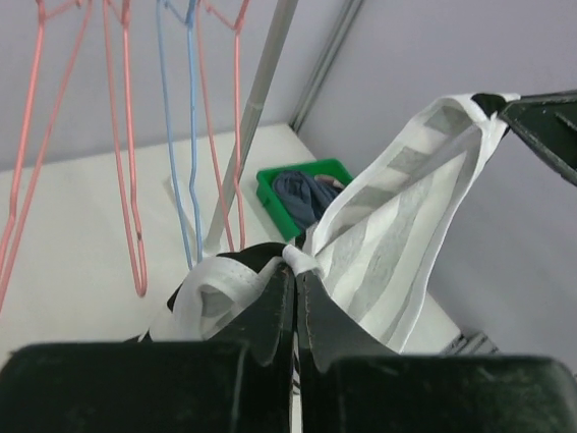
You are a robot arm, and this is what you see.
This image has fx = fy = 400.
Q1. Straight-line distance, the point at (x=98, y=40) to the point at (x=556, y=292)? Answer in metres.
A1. 0.938

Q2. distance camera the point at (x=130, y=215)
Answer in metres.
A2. 0.754

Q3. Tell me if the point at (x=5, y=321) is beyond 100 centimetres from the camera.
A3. no

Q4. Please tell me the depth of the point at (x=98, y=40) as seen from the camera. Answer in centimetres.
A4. 64.5

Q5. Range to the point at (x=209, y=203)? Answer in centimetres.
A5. 84.5

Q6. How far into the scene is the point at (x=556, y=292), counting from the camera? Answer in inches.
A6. 29.6

